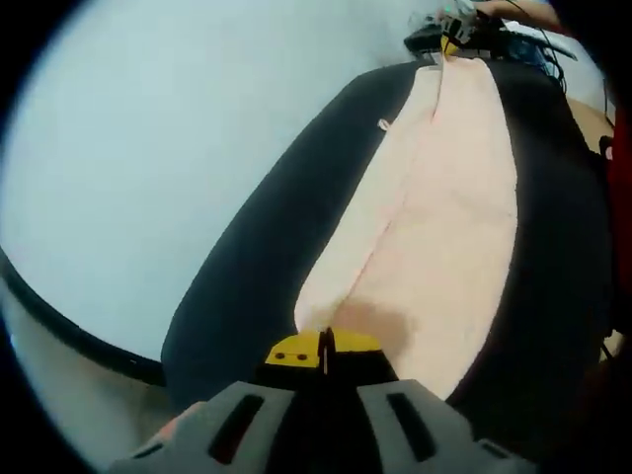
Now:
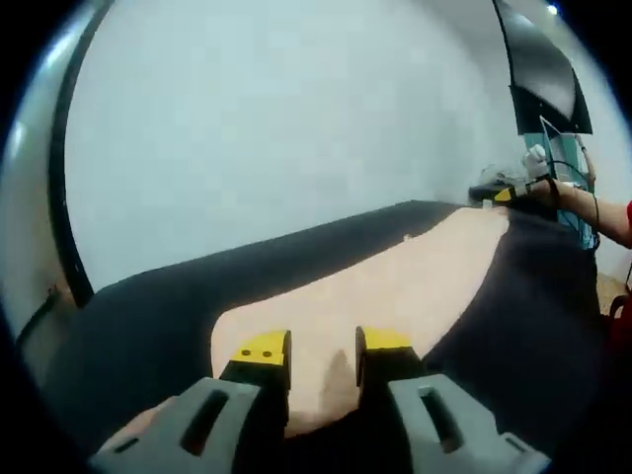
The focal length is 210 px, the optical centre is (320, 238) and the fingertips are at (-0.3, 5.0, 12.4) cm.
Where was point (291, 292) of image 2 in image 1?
[334, 237]
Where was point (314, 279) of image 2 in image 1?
[342, 212]
